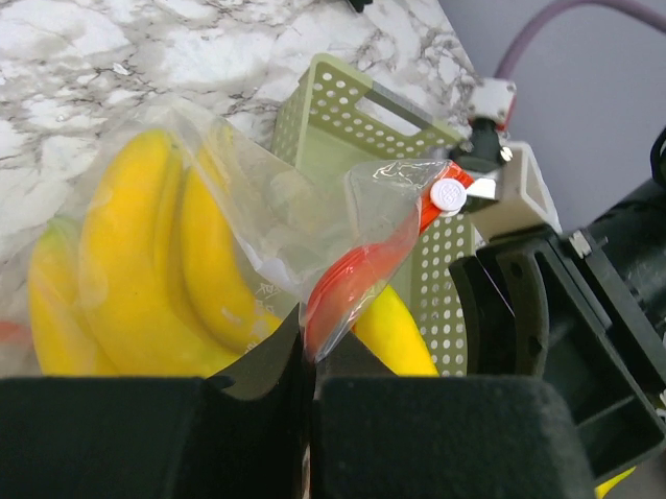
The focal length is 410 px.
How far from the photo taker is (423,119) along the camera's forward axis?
0.417 m

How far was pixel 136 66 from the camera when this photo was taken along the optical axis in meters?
0.344

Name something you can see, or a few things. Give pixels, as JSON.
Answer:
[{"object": "zip-top bag", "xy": [260, 208]}]

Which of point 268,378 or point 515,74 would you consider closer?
point 268,378

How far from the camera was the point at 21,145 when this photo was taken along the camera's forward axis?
286 mm

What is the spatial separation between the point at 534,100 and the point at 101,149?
633 millimetres

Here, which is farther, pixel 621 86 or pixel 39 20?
pixel 621 86

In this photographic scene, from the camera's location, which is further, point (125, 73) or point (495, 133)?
point (125, 73)

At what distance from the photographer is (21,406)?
32mm

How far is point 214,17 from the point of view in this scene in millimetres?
399

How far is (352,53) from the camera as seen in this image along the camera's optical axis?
49.8 centimetres

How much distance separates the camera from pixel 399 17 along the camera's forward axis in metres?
0.569

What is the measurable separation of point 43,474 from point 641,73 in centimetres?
73.9

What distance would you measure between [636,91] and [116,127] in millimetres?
661

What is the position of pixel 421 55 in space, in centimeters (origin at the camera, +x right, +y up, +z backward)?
(12.5, 27.4, -57.9)

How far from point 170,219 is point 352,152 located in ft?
0.892

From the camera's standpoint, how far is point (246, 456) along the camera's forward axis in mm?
47

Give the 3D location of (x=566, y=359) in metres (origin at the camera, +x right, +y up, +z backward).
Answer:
(0.099, -0.047, -0.171)
